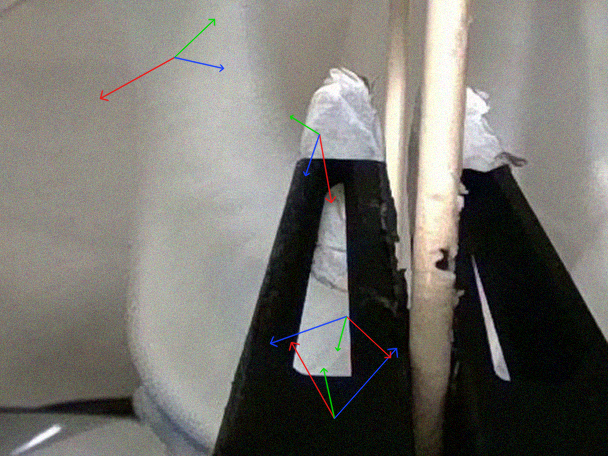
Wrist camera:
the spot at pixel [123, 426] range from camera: 65.1 cm
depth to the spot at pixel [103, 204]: 106.2 cm
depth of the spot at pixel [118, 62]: 114.1 cm
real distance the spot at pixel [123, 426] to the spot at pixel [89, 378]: 34.7 cm
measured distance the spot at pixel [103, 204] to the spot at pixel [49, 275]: 10.2 cm
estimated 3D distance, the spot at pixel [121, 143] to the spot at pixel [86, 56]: 14.6 cm
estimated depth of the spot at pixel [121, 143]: 109.1 cm
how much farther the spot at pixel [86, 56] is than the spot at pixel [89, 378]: 16.8 cm
